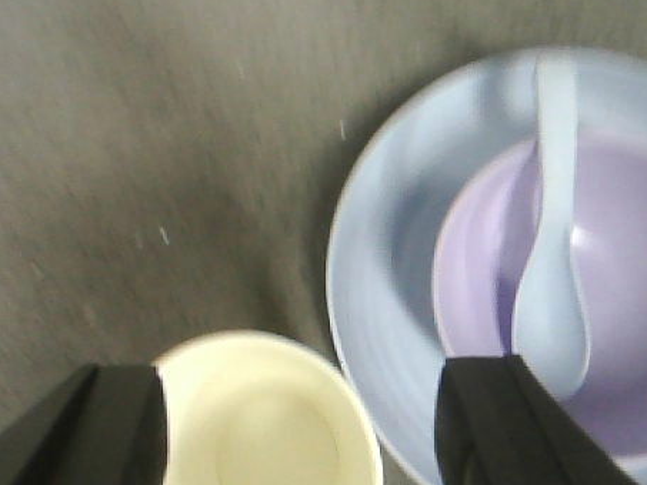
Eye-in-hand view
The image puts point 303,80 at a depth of 38.9 cm.
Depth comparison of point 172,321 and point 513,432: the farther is point 172,321.
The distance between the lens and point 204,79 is 39.3 cm.
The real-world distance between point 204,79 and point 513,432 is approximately 33.4 cm.
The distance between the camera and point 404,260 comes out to 35.2 cm.
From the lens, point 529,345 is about 34.3 cm away.
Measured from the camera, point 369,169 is 34.8 cm away.
